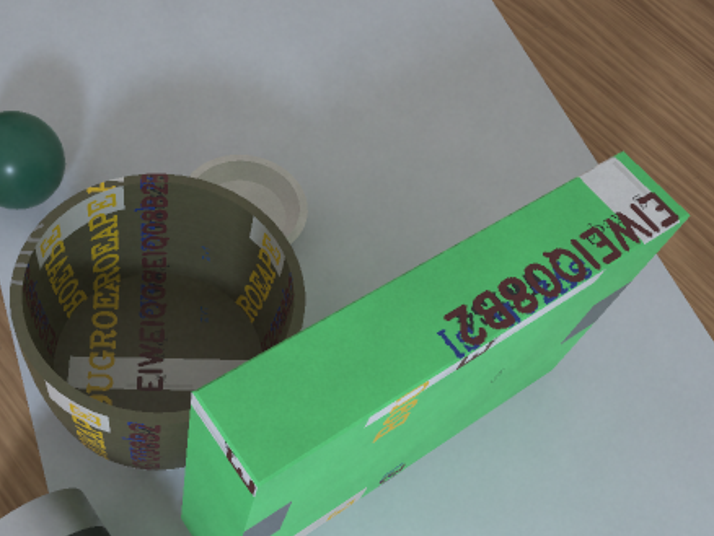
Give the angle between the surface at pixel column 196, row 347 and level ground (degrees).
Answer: 0 deg
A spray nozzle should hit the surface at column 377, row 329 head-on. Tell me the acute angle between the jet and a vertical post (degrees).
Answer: 0 deg
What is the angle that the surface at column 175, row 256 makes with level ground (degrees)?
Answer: 81 deg
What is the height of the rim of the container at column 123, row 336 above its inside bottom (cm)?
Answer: 5.3 centimetres
